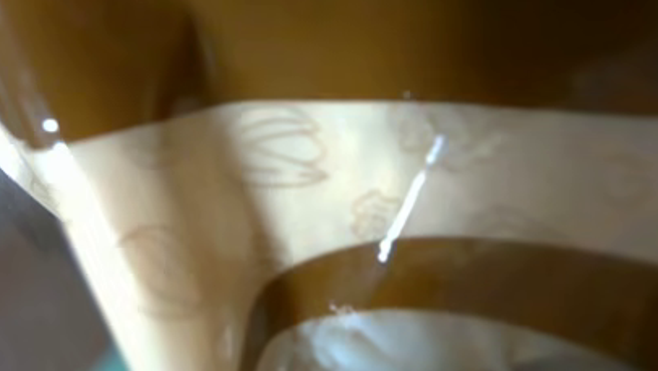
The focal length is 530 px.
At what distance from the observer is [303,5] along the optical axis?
4.74 inches

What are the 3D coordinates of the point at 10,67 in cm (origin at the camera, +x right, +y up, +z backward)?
(-7.9, 2.9, -12.3)

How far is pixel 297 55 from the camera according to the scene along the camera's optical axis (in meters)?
0.13

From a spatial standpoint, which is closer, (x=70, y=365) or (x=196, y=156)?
(x=196, y=156)

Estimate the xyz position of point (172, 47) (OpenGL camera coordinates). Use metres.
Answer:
(-0.038, 0.034, -0.125)

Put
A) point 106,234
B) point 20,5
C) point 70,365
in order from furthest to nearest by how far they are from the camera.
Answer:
point 70,365 > point 106,234 > point 20,5

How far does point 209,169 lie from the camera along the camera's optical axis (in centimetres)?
13.8

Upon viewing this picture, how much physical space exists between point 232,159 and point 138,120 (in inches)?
1.02

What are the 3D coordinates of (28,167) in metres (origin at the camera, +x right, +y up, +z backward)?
(-0.080, 0.005, -0.134)

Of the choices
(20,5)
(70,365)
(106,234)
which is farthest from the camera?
(70,365)

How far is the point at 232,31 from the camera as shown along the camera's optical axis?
0.12m

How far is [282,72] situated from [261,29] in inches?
0.45

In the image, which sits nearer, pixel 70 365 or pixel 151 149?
pixel 151 149

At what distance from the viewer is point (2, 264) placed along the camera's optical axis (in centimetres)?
14.7

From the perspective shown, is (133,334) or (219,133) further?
(133,334)

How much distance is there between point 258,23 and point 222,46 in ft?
0.03

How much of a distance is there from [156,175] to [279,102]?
38mm

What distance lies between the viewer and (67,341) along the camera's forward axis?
6.28 inches

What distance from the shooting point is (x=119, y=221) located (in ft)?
0.45

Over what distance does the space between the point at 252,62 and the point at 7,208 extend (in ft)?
0.26

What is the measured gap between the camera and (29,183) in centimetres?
13.6

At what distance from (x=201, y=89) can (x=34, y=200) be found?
5.6 centimetres

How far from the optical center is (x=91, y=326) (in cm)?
15.7
